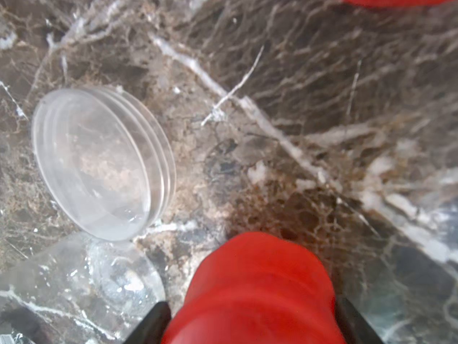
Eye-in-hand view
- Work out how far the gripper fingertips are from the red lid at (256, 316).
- 0.033 m
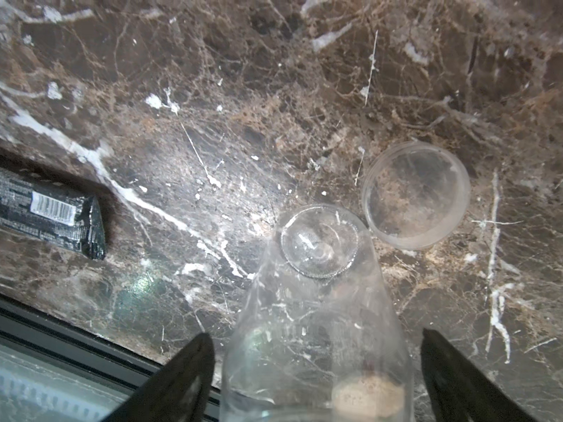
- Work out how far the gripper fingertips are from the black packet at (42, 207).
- 0.204 m
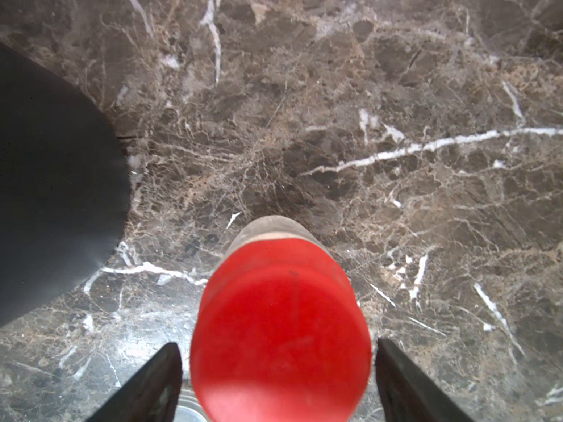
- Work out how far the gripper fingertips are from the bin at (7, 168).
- 0.138 m
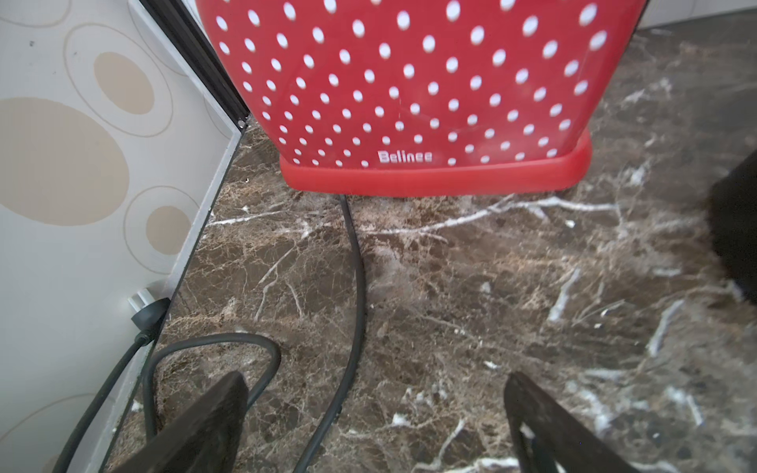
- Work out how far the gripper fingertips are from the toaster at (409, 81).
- 0.152 m
